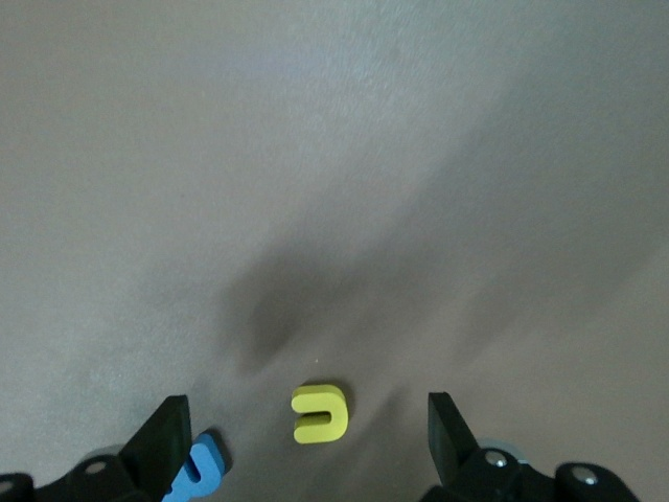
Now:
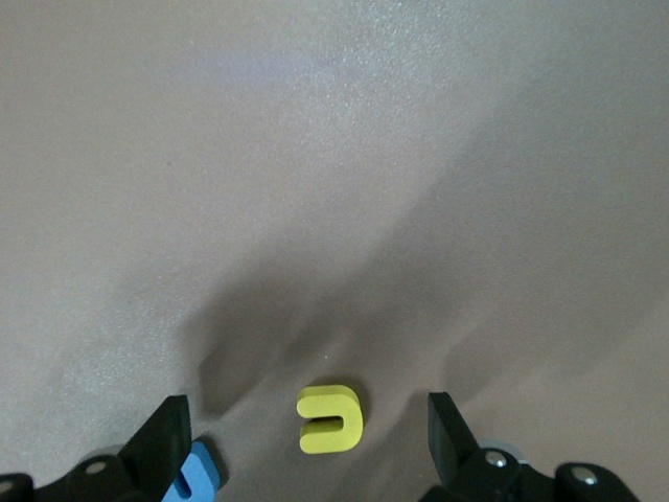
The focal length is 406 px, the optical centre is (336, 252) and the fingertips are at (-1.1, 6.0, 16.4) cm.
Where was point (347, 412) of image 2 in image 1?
[335, 408]
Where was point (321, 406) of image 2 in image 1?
[312, 402]
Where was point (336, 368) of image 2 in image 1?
[325, 370]
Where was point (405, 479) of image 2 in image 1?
[385, 466]
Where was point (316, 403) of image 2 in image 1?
[307, 400]
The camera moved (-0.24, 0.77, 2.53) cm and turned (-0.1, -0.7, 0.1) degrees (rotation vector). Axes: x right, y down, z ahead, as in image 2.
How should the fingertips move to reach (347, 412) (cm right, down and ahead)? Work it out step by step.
Match in image 1: (335, 408)
Lens distortion: small
Corrected for the turn = (335, 408) rotated by (0.1, 0.7, -0.1) degrees = (340, 407)
Disparity in x = 340 - 347 = -7 px, too small to triangulate
Depth by eye ≈ 15.1 cm
Right of the camera = (x - centre x) · depth / focal length = (347 - 336) · 15.1 / 406 = 0.4 cm
Down from the camera = (y - centre y) · depth / focal length = (412 - 252) · 15.1 / 406 = 6.0 cm
Offset = (right, down, depth) - fingertips = (0.4, 6.0, 15.1) - (-1.1, 6.0, 16.4) = (1.5, 0.0, -1.3) cm
Between the fingers? yes
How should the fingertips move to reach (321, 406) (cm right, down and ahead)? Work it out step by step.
Match in image 1: (312, 402)
Lens distortion: small
Corrected for the turn = (312, 402) rotated by (0.1, 0.7, -0.1) degrees = (317, 401)
Disparity in y = 401 - 406 = -5 px, too small to triangulate
Depth by eye ≈ 15.0 cm
Right of the camera = (x - centre x) · depth / focal length = (321 - 336) · 15.0 / 406 = -0.6 cm
Down from the camera = (y - centre y) · depth / focal length = (406 - 252) · 15.0 / 406 = 5.7 cm
Offset = (right, down, depth) - fingertips = (-0.6, 5.7, 15.0) - (-1.1, 6.0, 16.4) = (0.5, -0.3, -1.4) cm
Between the fingers? yes
